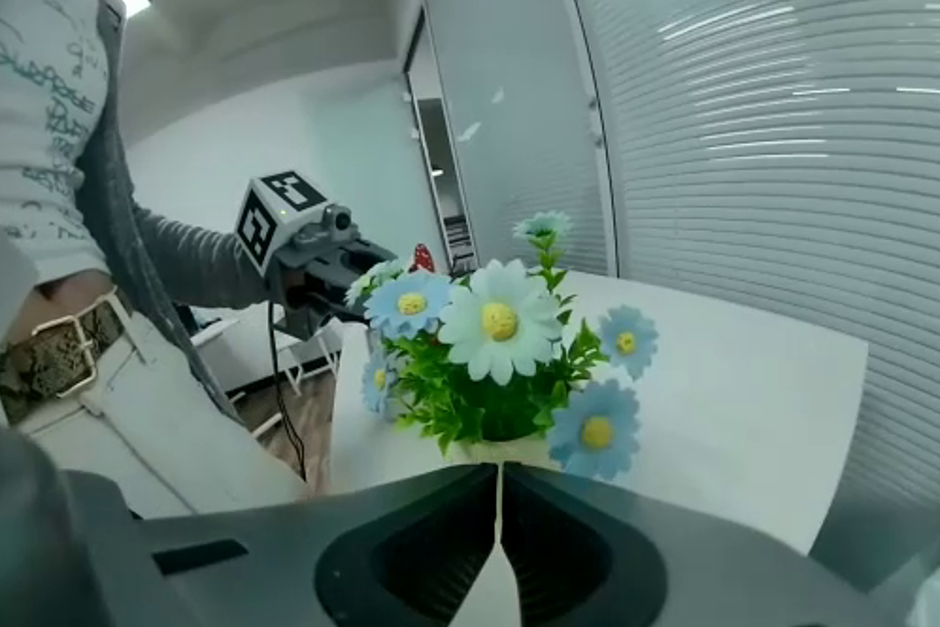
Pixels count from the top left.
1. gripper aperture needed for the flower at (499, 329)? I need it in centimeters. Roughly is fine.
Around 4 cm.
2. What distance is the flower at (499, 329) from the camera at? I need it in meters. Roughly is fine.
Around 0.08 m.
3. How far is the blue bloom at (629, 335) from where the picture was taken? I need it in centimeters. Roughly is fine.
Around 14 cm.
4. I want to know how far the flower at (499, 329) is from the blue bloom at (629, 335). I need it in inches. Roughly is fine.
Around 3 in.
